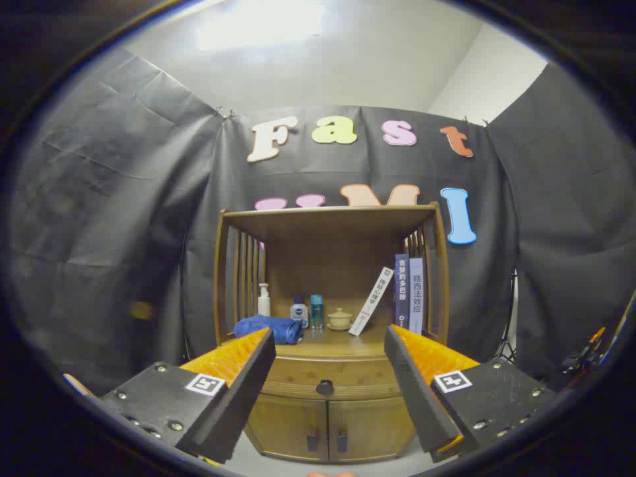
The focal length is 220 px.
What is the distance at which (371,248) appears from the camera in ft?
2.604

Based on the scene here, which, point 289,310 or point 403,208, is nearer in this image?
point 403,208

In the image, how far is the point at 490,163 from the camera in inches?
35.24

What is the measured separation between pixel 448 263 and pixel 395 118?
102.1cm

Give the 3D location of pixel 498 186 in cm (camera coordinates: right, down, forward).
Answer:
(96.5, -34.2, 83.8)

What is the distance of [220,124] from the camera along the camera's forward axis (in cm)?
114.5

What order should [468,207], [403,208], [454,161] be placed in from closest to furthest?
[403,208], [468,207], [454,161]

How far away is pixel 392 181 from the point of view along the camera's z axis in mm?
915

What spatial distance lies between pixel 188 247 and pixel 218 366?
921 mm

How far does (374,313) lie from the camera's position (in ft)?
2.337

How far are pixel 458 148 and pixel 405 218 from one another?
89.5 cm

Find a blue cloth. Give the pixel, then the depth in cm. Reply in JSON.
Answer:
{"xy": [287, 330], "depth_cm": 49.8}

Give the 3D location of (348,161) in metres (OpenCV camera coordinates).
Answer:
(0.142, -0.427, 0.974)

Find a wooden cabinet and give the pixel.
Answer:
[330, 424]

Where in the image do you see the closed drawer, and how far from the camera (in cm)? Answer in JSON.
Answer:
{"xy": [327, 377], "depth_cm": 37.5}

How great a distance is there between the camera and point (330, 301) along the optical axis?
2.501ft

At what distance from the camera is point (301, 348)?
1.509 ft

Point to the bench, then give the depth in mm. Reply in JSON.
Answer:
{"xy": [334, 344], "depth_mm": 493}

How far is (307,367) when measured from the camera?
38.6 cm

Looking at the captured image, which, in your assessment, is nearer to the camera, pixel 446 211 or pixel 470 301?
pixel 470 301

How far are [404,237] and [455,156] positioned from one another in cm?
69.4
